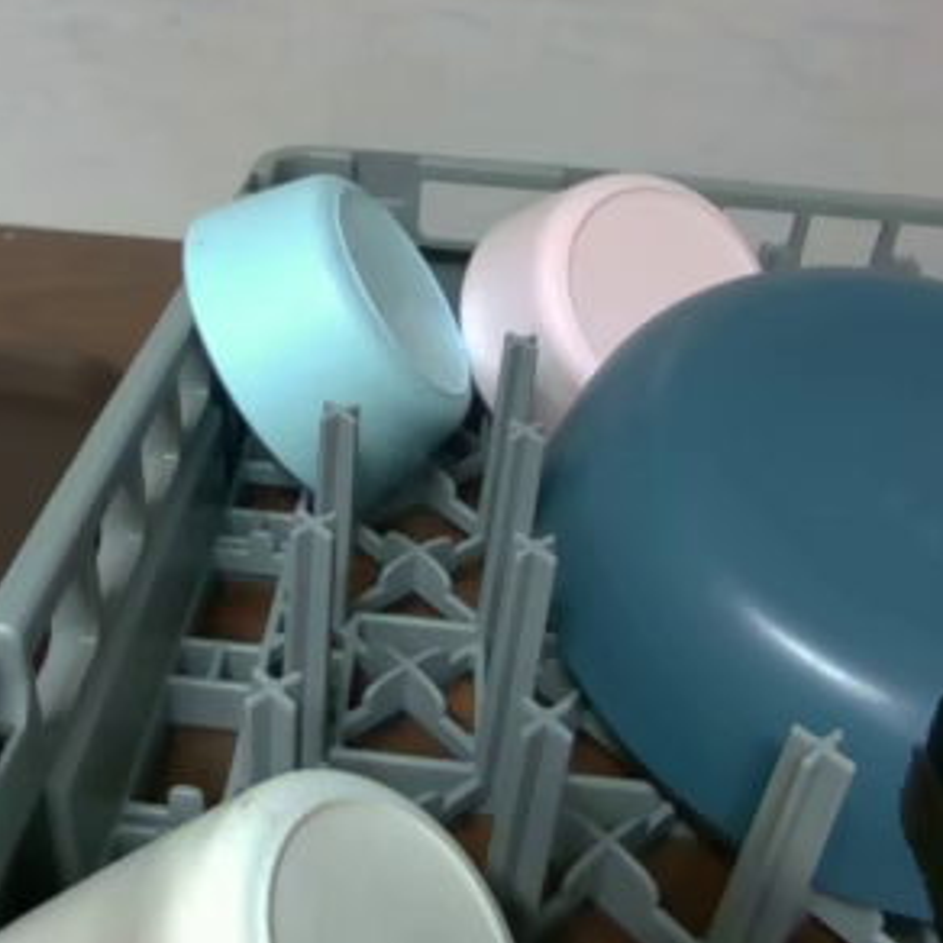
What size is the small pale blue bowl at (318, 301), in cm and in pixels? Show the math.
Real span ≈ 10.6 cm
Edges: (260, 194), (403, 480)
Apparent span = √((403 - 260)² + (480 - 194)²) = 320 px
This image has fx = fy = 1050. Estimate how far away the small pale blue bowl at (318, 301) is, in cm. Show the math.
Depth = focal length · real span / apparent span = 1050 · 10.6 / 320 = 34.8 cm
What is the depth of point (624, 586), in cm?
25.8
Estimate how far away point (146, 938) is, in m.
0.142
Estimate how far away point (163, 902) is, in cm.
14.5
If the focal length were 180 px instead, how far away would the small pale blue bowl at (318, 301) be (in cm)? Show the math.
Depth = focal length · real span / apparent span = 180 · 10.6 / 320 = 6.0 cm
